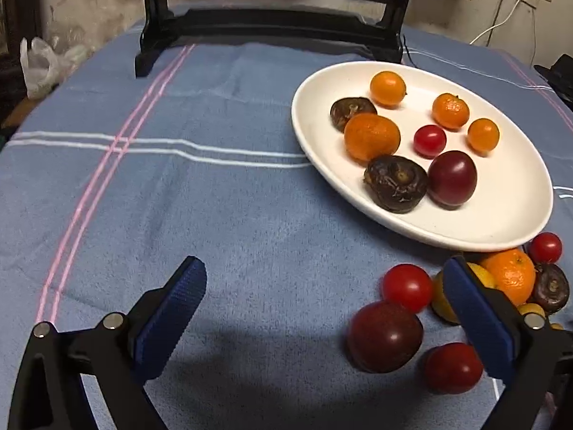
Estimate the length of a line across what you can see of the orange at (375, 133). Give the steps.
Real span ≈ 4.3 cm
Opposite edges: (345, 143), (397, 127)
Span in the image = √((397 − 345)² + (143 − 127)²) = 54 px
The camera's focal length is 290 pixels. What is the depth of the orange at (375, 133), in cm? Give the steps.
Depth = focal length × real span / span in the image = 290 × 4.3 / 54 = 23.1 cm
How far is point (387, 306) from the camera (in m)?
0.134
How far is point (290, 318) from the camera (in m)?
0.150
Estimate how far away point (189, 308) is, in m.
0.093
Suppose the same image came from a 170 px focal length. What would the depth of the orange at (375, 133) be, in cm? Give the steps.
Depth = focal length × real span / span in the image = 170 × 4.3 / 54 = 13.5 cm
